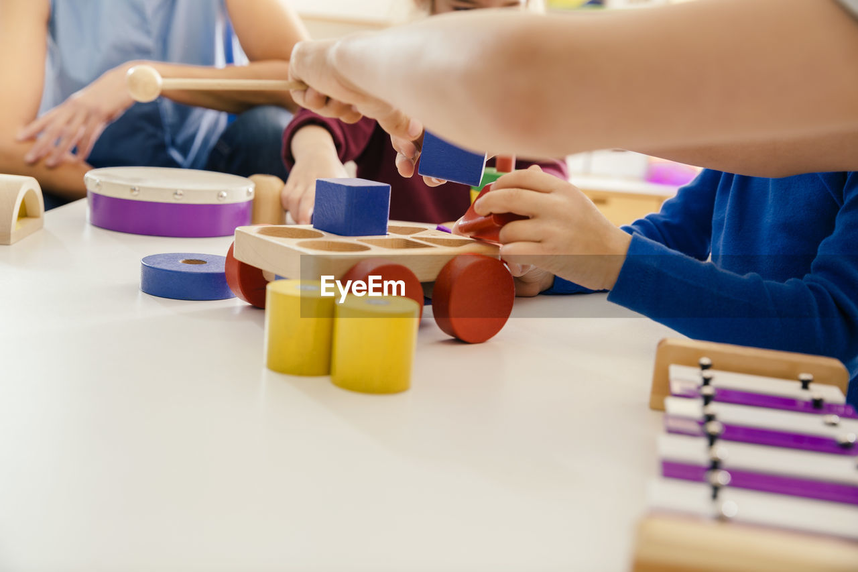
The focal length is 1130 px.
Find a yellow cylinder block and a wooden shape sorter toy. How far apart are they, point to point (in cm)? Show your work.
Yellow cylinder block: pixel (374, 343), depth ~ 80.3 cm
Wooden shape sorter toy: pixel (386, 248), depth ~ 94.4 cm
Difference in the image plane ~ 7.2 cm
Depth difference = 94.4 - 80.3 = 14.1 cm
Straight-line distance = sqrt(difference in the image plane**2 + depth difference**2) = sqrt(7.2**2 + 14.1**2) = 15.8 cm
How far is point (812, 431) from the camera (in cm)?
71.7
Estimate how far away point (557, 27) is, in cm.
68.5
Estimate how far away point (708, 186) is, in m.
1.22
